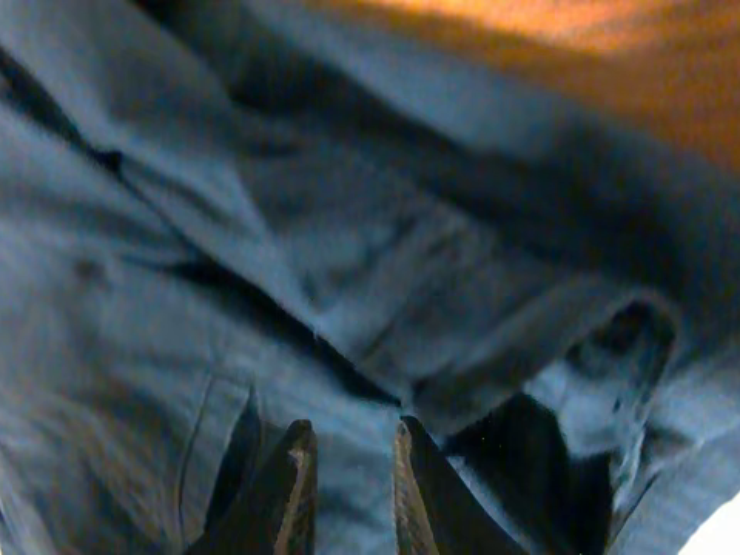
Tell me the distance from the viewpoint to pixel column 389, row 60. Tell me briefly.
Looks like 12.4 cm.
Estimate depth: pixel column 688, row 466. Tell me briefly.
I'd say 11.2 cm.
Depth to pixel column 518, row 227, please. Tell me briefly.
I'd estimate 11.4 cm.
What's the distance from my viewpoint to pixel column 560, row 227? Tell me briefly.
I'd say 11.2 cm.
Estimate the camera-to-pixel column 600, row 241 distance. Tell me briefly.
I'd say 10.8 cm.
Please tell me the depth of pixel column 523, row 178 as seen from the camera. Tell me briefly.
Approximately 11.5 cm.
